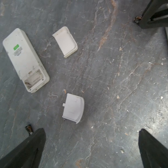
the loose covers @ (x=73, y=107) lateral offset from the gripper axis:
left 33 mm
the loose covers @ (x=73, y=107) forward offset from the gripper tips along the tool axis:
91 mm
